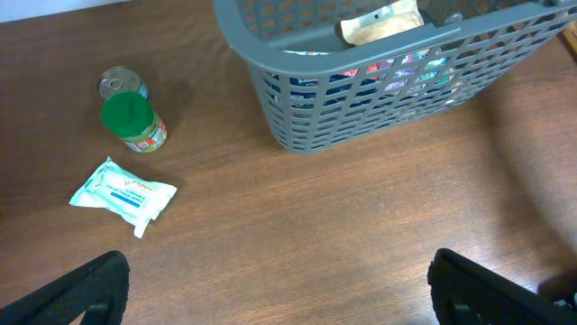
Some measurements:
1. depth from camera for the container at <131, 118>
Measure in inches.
approx. 16.3 inches
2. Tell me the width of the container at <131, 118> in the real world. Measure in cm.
approx. 6.1 centimetres
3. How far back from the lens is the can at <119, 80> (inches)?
approx. 19.4 inches
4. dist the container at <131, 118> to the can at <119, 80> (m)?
approx. 0.127 metres
